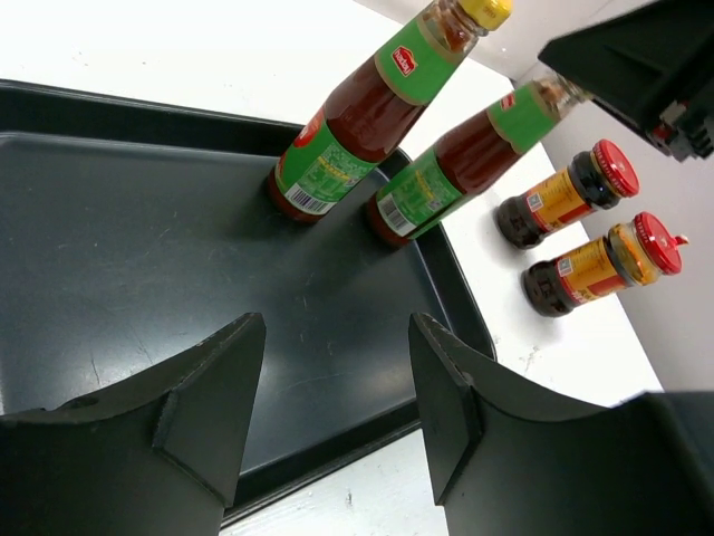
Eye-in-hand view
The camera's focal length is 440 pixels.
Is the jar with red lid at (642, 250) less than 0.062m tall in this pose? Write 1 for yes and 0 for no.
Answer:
0
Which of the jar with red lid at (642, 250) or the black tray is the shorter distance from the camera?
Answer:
the black tray
